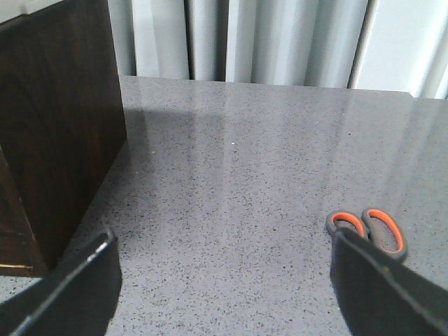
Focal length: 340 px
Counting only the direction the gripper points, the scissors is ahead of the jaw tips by 222 millimeters.
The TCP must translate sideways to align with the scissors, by 151 millimeters to the right.
